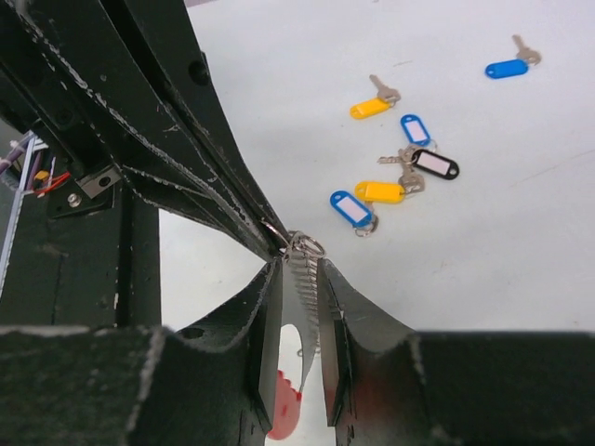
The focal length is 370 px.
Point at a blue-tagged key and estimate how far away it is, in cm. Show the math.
Pixel: (509, 69)
Endpoints: (485, 73), (527, 65)
Span in pixels = √((527 - 485)² + (73 - 65)²) = 43 px
Physical span ≈ 4.8 cm
Distance = focal length × physical span / span in pixels = 370 × 4.8 / 43 = 41.3 cm
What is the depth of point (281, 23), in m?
0.511
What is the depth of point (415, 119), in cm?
39.6
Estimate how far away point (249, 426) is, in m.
0.076
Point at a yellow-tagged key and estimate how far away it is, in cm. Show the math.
Pixel: (368, 190)
Endpoints: (355, 190), (404, 194)
Span in pixels = √((404 - 355)² + (194 - 190)²) = 49 px
Physical span ≈ 4.8 cm
Distance = focal length × physical span / span in pixels = 370 × 4.8 / 49 = 36.2 cm
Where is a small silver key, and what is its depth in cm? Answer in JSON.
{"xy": [532, 56], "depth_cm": 42.2}
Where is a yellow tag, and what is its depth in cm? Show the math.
Pixel: (375, 106)
Endpoints: (350, 114), (386, 102)
Span in pixels = √((386 - 350)² + (114 - 102)²) = 38 px
Physical span ≈ 4.3 cm
Distance = focal length × physical span / span in pixels = 370 × 4.3 / 38 = 41.9 cm
